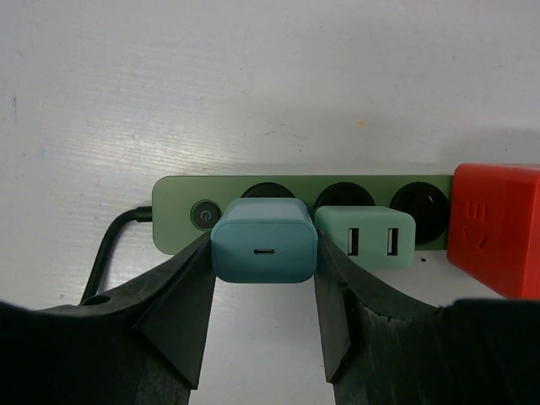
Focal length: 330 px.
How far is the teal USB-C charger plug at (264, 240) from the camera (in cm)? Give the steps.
Real size ≈ 4.2 cm
Opposite edges: (211, 240), (317, 240)
Apparent size = 317 - 211 = 106 px
Distance = focal length · real size / apparent size = 330 · 4.2 / 106 = 13.1 cm
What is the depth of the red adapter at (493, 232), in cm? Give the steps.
Real size ≈ 6.1 cm
Opposite edges: (493, 164), (493, 289)
Apparent size = 289 - 164 = 125 px
Distance = focal length · real size / apparent size = 330 · 6.1 / 125 = 16.1 cm
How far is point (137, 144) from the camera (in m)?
0.21
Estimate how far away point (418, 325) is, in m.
0.04
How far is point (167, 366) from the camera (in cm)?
8.3
